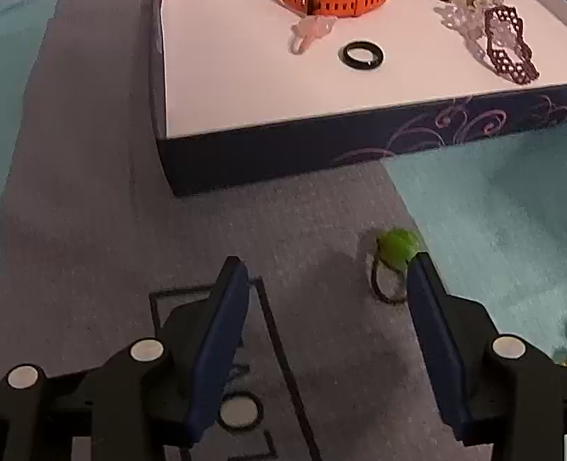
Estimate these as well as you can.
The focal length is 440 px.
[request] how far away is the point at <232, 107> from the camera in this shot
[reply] ~0.196 meters
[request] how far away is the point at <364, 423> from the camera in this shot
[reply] ~0.124 meters
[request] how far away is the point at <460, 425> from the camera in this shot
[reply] ~0.068 meters
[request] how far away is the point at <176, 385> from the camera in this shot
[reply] ~0.078 meters
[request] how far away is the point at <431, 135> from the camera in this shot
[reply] ~0.174 meters
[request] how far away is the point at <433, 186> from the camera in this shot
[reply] ~0.174 meters
